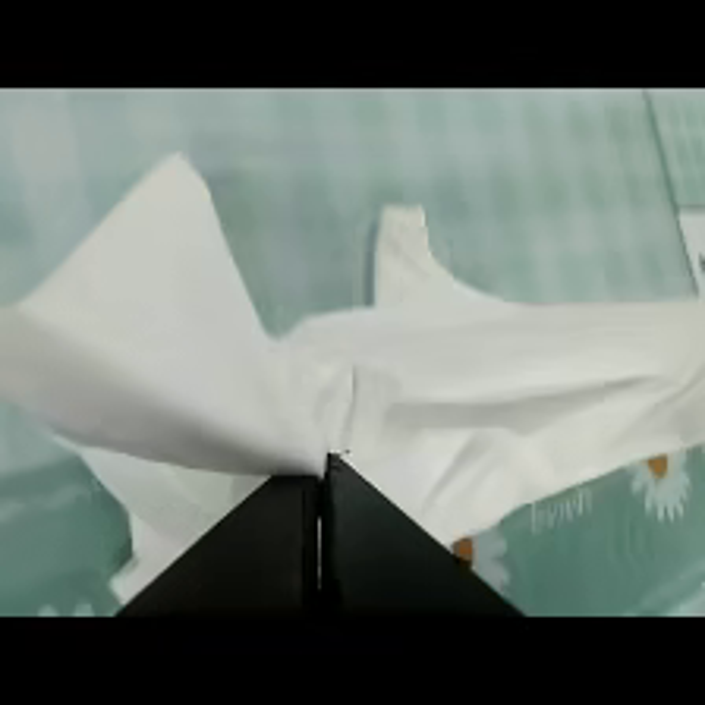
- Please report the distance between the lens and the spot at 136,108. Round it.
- 48 centimeters
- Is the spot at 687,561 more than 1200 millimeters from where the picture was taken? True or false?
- false
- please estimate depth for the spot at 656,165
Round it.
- 89 centimeters
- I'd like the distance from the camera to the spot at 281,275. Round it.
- 54 centimeters
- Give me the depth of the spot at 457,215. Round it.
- 67 centimeters
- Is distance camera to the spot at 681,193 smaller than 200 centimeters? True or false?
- true
